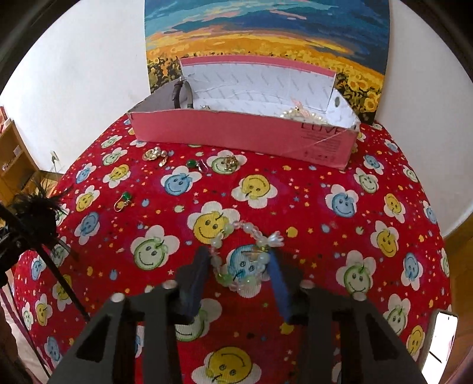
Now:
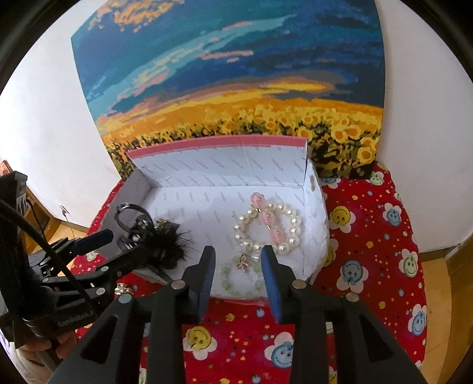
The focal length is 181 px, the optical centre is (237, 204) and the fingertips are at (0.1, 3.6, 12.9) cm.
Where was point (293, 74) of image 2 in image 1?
[329, 38]
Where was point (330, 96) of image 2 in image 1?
[350, 58]
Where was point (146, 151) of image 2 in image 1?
[202, 59]
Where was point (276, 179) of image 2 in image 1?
[306, 102]
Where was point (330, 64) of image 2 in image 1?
[352, 39]
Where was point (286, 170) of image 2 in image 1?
[316, 95]
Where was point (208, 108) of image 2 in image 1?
[264, 43]
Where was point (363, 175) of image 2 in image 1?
[367, 120]
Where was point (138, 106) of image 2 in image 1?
[201, 29]
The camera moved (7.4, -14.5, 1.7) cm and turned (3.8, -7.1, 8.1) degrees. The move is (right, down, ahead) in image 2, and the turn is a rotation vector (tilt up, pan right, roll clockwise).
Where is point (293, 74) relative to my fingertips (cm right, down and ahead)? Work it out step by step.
Same point in image 1: (329, 38)
Lens distortion: too large to triangulate
Depth by eye: about 16.1 cm
Right of the camera: about 6.4 cm
Down from the camera: about -15.0 cm
From the fingertips = (right, down, depth) - fingertips = (6.4, -15.0, 16.1) - (0.1, 3.6, 12.9) = (6.3, -18.6, 3.2) cm
Is that point where the fingertips would close? no
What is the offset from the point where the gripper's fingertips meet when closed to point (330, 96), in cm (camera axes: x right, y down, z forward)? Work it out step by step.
Same point in image 1: (350, 58)
Lens distortion: too large to triangulate
Depth by eye: about 16.7 cm
Right of the camera: about 11.2 cm
Down from the camera: about -13.0 cm
From the fingertips = (right, down, depth) - fingertips = (11.2, -13.0, 16.7) - (0.1, 3.6, 12.9) = (11.1, -16.6, 3.8) cm
Is that point where the fingertips would close? no
